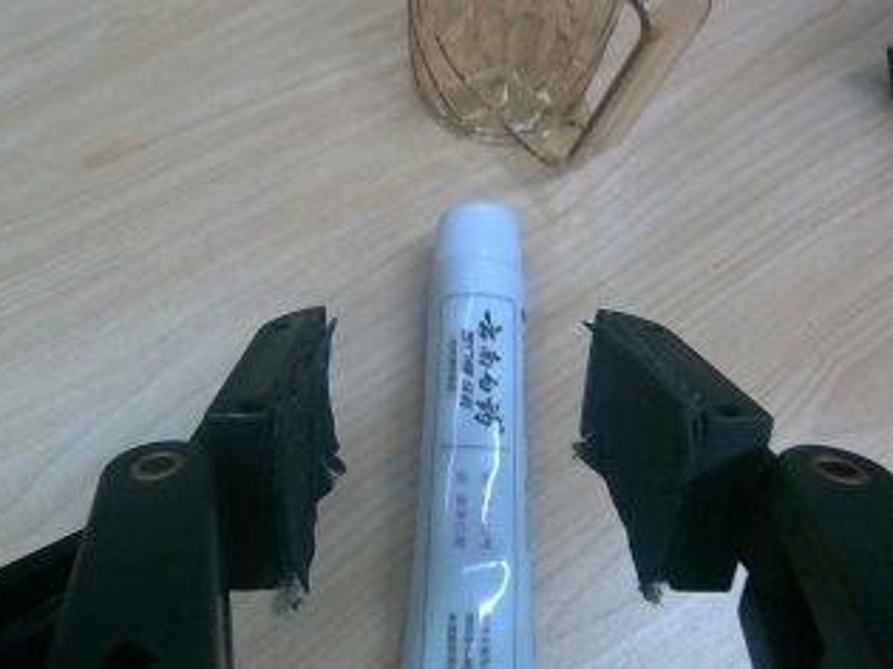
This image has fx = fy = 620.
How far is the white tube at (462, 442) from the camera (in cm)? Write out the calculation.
Physical span ~ 2.8 cm
Opposite edges: (423, 442), (525, 442)
Span in the image = 525 - 423 = 102 px
Depth = focal length * physical span / span in the image = 620 * 2.8 / 102 = 17.0 cm
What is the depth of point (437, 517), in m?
0.164
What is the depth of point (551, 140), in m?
0.224
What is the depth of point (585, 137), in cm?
19.3
